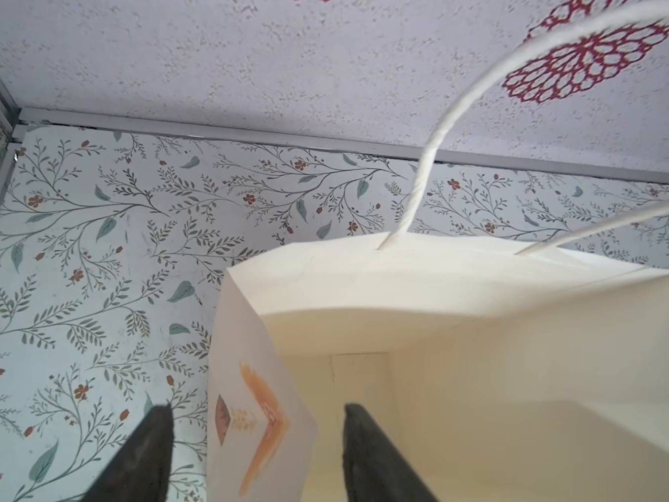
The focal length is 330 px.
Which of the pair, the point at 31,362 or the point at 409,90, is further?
the point at 409,90

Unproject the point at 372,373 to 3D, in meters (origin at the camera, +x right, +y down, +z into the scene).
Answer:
(0.036, 0.128, 0.396)

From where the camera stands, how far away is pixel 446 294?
21.3cm

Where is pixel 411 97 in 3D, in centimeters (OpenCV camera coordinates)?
(10.4, -20.7, 50.3)

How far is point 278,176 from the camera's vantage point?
45.3 centimetres

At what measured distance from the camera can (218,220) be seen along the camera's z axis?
39.8cm

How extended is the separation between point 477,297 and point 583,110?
1.691ft

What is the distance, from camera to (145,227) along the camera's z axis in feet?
1.183

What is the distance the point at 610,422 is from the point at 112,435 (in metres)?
0.358

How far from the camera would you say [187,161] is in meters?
0.411

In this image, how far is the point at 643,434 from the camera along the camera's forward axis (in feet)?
0.614

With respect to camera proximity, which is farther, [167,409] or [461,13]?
[461,13]

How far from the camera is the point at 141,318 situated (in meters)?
0.326

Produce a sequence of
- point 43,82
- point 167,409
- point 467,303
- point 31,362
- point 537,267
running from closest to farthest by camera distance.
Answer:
point 167,409
point 537,267
point 467,303
point 31,362
point 43,82

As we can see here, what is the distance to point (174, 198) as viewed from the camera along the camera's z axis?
0.387 m

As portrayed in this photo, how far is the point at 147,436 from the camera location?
0.074 m

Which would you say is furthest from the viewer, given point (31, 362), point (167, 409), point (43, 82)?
point (43, 82)

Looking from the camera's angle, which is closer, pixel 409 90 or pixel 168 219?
pixel 168 219

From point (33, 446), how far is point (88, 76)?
1.302 ft

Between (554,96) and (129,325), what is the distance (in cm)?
64.0

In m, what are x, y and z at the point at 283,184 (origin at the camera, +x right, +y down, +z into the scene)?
(-0.073, -0.086, 0.451)

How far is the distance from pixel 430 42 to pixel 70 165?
47.0 centimetres

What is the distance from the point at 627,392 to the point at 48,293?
17.58 inches
